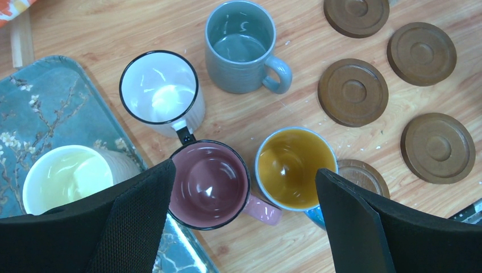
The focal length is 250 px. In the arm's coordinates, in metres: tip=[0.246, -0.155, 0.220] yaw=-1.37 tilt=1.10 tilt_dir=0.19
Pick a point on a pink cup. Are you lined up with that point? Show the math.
Pink cup: at (211, 196)
Going straight down, the gripper lands at: (240, 181)
Offset right in the image ≈ -0.038 m
Offset up in the image ≈ -0.018 m
Image right, in the arm's axes = (cos(yaw), sin(yaw)) = (cos(-1.37), sin(-1.37)) = (0.199, -0.980)
Image up, in the arm's axes = (-sin(yaw), cos(yaw)) = (0.980, 0.199)
Move = offset right * image right + offset up * image up = -0.038 * (0.199, -0.980) + (-0.018) * (0.980, 0.199) = (-0.025, 0.034) m
Target = tip + move = (0.246, -0.155) + (-0.025, 0.034) = (0.221, -0.121) m
Length of the move = sqrt((-0.025)^2 + 0.034^2) = 0.042 m
Lined up (within 0.02 m)? 0.042 >= 0.02, so no
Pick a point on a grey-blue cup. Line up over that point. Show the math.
Grey-blue cup: at (240, 32)
Going straight down, the gripper lands at: (240, 181)
Offset right in the image ≈ -0.006 m
Offset up in the image ≈ 0.229 m
Image right, in the arm's axes = (cos(yaw), sin(yaw)) = (cos(-1.37), sin(-1.37)) = (0.199, -0.980)
Image up, in the arm's axes = (-sin(yaw), cos(yaw)) = (0.980, 0.199)
Move = offset right * image right + offset up * image up = -0.006 * (0.199, -0.980) + 0.229 * (0.980, 0.199) = (0.223, 0.051) m
Target = tip + move = (0.246, -0.155) + (0.223, 0.051) = (0.469, -0.104) m
Length of the move = sqrt(0.223^2 + 0.051^2) = 0.229 m
Lined up to begin with (within 0.02 m)? 0.229 >= 0.02, so no
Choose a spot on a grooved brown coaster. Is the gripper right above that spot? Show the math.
Grooved brown coaster: at (437, 146)
Going straight down, the gripper lands at: (240, 181)
Offset right in the image ≈ 0.302 m
Offset up in the image ≈ 0.065 m
Image right, in the arm's axes = (cos(yaw), sin(yaw)) = (cos(-1.37), sin(-1.37)) = (0.199, -0.980)
Image up, in the arm's axes = (-sin(yaw), cos(yaw)) = (0.980, 0.199)
Move = offset right * image right + offset up * image up = 0.302 * (0.199, -0.980) + 0.065 * (0.980, 0.199) = (0.124, -0.283) m
Target = tip + move = (0.246, -0.155) + (0.124, -0.283) = (0.370, -0.438) m
Length of the move = sqrt(0.124^2 + (-0.283)^2) = 0.309 m
Lined up (within 0.02 m)? 0.309 >= 0.02, so no
